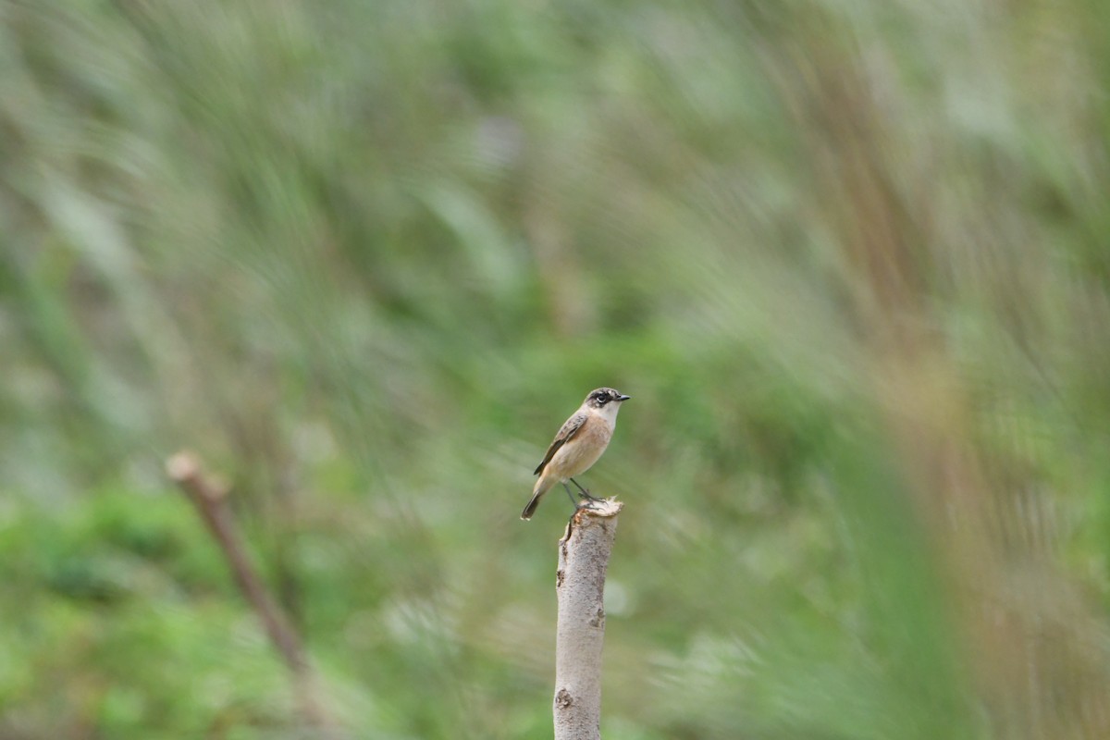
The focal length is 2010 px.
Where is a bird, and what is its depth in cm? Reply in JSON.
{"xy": [577, 446], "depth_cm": 151.1}
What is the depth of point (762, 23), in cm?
106.7
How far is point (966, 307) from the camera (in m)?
1.08
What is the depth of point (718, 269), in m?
1.08
